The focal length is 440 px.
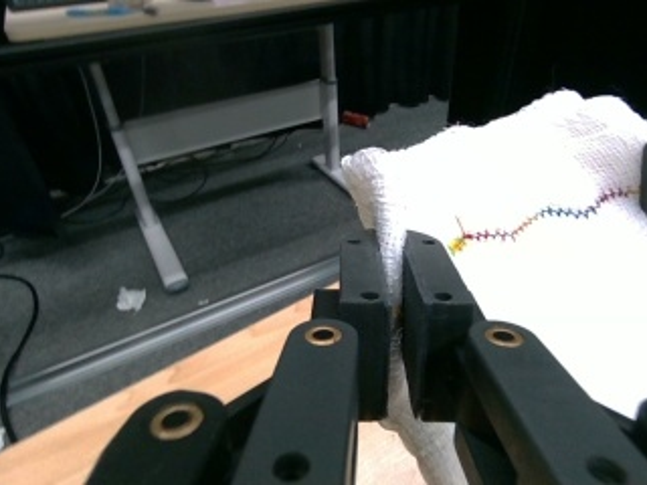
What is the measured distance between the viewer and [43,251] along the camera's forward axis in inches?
60.03

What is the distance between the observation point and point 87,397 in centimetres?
106.1

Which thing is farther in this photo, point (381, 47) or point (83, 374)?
point (381, 47)

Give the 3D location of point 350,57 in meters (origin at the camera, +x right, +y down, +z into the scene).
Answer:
(0.134, -0.893, 2.112)

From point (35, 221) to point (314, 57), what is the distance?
1291 mm

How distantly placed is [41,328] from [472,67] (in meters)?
1.450

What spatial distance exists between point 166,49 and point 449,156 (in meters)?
0.828

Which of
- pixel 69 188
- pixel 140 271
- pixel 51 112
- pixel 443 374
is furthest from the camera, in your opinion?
pixel 69 188

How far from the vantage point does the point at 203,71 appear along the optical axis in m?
1.768

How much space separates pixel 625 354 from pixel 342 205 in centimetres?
154.1

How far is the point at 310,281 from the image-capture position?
1.330 metres

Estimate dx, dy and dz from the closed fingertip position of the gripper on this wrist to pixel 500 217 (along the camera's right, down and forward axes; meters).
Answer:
(0.037, -0.015, 0.014)

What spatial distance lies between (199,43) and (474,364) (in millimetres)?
912

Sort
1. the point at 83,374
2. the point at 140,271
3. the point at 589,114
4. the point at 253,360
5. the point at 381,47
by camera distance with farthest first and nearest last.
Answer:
the point at 381,47, the point at 140,271, the point at 83,374, the point at 253,360, the point at 589,114

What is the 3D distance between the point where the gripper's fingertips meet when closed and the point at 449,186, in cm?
3.7

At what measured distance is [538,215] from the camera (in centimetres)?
12.7

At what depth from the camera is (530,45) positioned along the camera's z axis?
1.185 m

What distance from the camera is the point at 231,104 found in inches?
59.88

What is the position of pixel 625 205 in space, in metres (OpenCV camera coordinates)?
(0.096, -0.012, 0.135)

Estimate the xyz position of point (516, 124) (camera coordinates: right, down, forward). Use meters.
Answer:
(0.066, -0.040, 0.146)

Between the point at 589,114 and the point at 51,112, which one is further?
the point at 51,112

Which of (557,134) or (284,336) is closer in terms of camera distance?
(557,134)

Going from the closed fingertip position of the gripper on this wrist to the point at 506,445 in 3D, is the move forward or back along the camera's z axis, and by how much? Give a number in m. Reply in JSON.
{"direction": "back", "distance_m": 0.059}

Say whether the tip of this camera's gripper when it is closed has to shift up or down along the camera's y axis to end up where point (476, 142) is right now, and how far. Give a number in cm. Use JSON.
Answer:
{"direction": "up", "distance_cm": 4.1}

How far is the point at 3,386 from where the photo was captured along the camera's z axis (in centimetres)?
108.0

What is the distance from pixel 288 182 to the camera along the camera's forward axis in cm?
180.3

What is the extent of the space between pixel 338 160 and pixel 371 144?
14.19 inches
